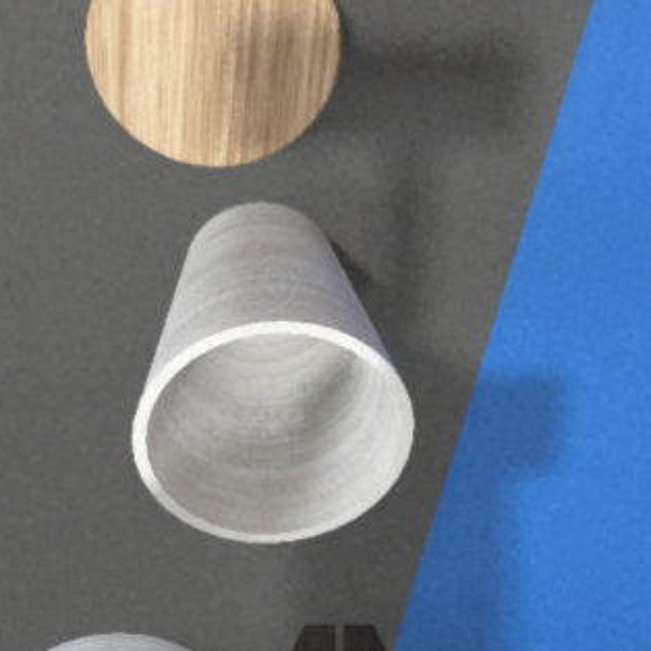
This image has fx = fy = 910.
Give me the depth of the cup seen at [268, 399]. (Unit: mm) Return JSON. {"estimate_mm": 284}
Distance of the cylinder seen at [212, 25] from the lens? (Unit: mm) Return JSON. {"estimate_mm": 178}
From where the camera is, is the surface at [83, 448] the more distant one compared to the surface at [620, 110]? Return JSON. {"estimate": true}
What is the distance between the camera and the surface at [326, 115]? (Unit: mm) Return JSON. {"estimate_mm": 275}
